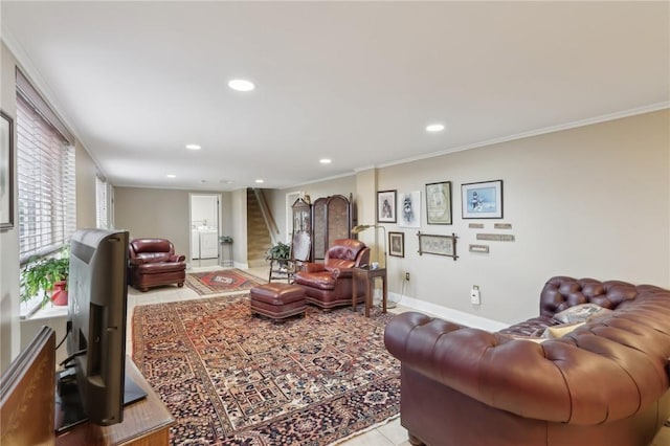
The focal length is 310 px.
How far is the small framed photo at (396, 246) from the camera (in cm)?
496.1
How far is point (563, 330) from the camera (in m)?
1.67
